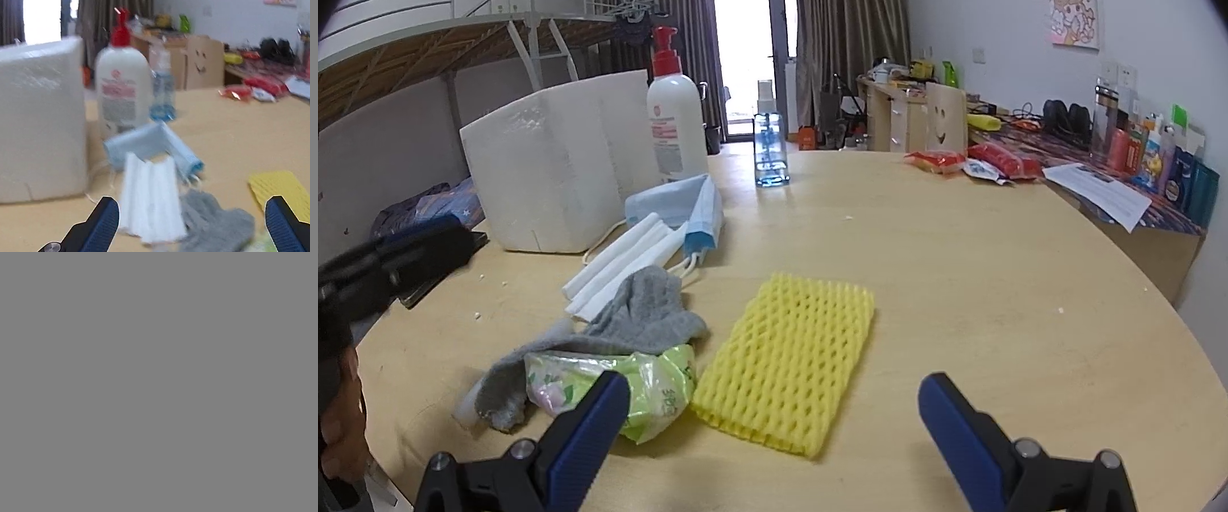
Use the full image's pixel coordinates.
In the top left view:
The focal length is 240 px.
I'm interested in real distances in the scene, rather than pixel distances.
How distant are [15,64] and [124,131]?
0.191m

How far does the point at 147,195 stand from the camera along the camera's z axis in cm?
24.6

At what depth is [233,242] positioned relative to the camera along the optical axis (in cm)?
18.3

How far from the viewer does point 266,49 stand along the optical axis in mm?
1163

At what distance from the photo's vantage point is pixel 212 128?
42.0 cm

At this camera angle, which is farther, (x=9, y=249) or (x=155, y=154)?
(x=155, y=154)

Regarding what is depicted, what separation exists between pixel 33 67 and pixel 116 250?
0.572 ft

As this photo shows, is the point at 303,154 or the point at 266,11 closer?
the point at 303,154

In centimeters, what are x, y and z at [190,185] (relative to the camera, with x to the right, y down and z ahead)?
(4.2, 7.1, 27.7)

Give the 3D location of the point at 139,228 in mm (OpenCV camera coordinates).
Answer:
(-17, 96, 209)

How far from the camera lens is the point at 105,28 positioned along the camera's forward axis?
3.282 metres

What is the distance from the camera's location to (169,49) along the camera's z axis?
1655 millimetres

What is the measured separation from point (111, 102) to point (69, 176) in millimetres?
127

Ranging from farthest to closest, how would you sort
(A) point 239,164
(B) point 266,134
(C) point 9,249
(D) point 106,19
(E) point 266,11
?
(D) point 106,19 > (E) point 266,11 > (B) point 266,134 > (A) point 239,164 > (C) point 9,249

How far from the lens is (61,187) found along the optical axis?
0.764 ft

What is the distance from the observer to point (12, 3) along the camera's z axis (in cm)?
268.7

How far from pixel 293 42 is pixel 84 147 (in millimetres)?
1405
